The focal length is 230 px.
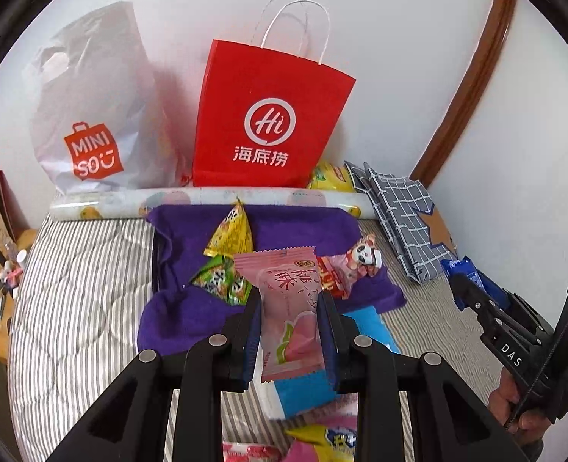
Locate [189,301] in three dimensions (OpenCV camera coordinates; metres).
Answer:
(-0.113, 0.084, 0.254)

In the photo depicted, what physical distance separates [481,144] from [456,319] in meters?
0.509

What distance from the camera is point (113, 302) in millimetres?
220

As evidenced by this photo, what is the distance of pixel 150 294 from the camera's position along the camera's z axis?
247mm

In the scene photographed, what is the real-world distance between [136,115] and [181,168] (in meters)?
0.169

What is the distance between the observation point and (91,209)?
0.861 feet

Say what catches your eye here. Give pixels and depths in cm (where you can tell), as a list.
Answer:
- white Miniso bag [92, 104]
- panda-print packet [361, 256]: 31.6 cm
- yellow packet [230, 233]: 30.3 cm
- red packet [331, 278]: 32.1 cm
- pink snack packet [285, 305]: 10.6 cm
- purple towel [172, 320]: 21.8 cm

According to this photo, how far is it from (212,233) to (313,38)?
40.6cm

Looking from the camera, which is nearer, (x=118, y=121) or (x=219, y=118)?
(x=118, y=121)

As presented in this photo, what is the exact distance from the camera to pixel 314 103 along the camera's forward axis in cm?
33.5

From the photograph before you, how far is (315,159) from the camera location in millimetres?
419

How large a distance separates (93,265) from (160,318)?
14.9cm

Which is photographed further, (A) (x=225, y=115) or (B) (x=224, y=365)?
(A) (x=225, y=115)

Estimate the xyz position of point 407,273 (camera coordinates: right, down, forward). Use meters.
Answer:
(0.248, 0.084, 0.415)

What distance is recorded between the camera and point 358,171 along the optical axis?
55.4 centimetres

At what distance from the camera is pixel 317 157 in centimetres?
41.6

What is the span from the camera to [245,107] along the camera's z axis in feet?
1.035

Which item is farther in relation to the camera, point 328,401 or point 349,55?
point 349,55
